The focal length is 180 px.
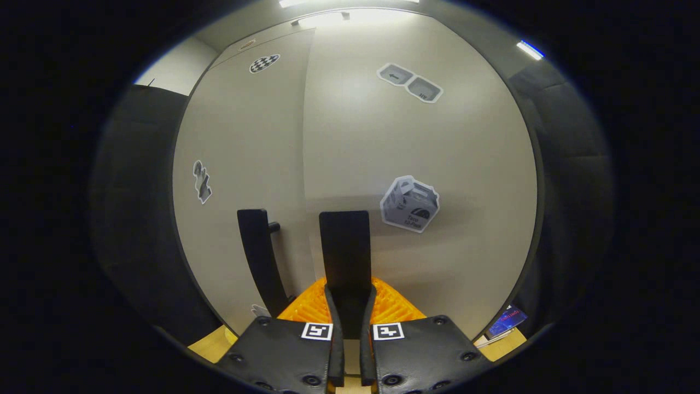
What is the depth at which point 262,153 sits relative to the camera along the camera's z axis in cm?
15.1

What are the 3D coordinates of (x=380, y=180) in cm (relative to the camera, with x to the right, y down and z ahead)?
(2.4, -1.9, 13.8)

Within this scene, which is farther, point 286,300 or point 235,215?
point 235,215

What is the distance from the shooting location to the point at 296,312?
3.11 inches

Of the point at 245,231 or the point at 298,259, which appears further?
the point at 298,259

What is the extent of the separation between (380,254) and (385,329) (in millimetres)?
84

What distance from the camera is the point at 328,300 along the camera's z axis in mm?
96

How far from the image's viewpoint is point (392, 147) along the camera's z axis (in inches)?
5.31

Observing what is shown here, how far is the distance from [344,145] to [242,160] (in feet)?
0.360

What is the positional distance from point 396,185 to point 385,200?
0.016m

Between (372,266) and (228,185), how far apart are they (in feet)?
0.576

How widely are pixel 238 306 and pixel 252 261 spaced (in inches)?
6.39

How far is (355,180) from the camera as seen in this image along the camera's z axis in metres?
0.140

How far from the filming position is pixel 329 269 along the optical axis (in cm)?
11.1

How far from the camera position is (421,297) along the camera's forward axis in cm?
14.1

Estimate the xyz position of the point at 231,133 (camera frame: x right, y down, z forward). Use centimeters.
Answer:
(-13.9, -9.0, 15.4)

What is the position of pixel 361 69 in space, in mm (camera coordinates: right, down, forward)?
(11, -153, 131)

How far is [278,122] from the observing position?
0.484 ft

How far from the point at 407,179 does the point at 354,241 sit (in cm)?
7.1

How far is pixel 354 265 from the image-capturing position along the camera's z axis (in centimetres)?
11.1
